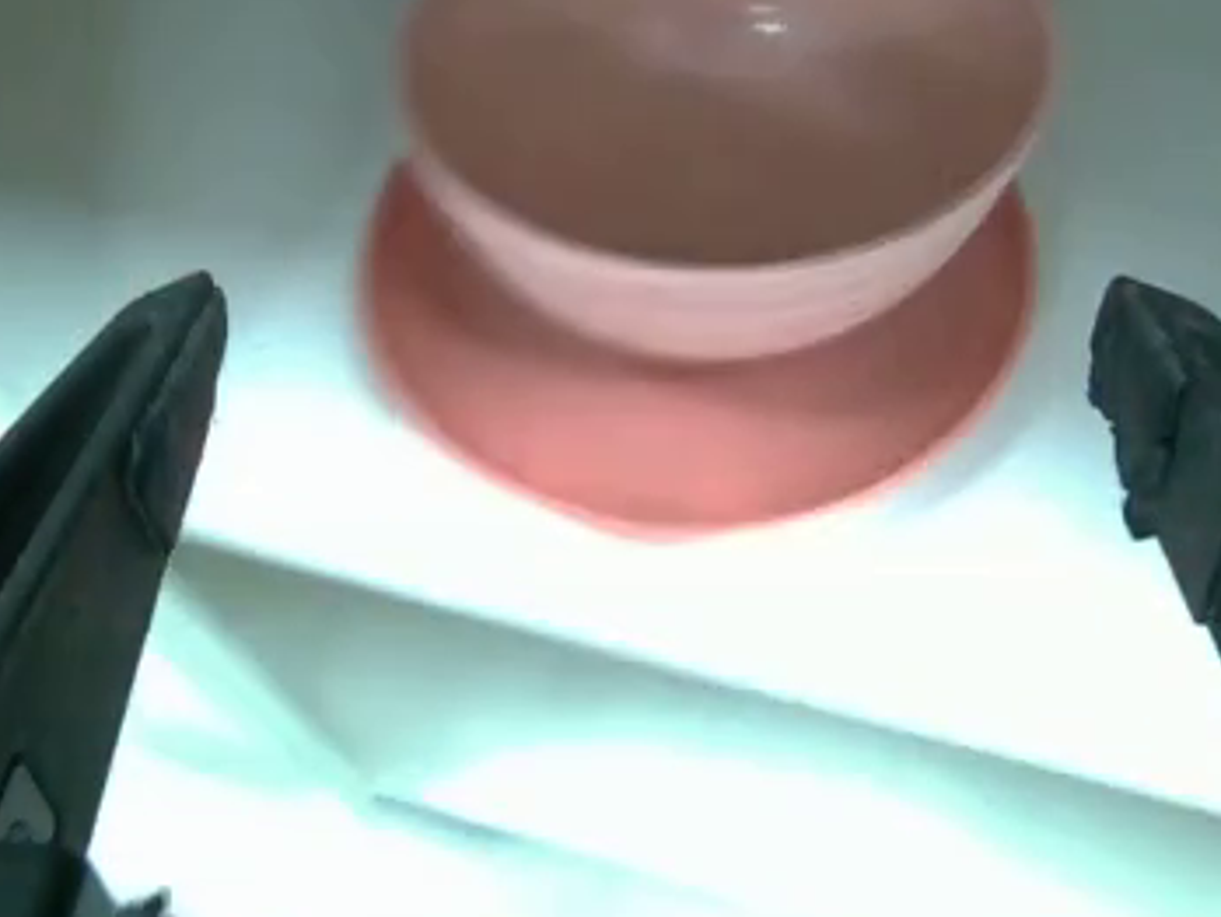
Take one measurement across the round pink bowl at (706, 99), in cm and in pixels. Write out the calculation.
True size ~ 12.9 cm
Edge pixels: (407, 99), (1040, 99)
Size in pixels = 1040 - 407 = 633 px
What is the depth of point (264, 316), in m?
0.301
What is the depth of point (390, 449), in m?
0.277
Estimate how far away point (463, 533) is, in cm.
26.4
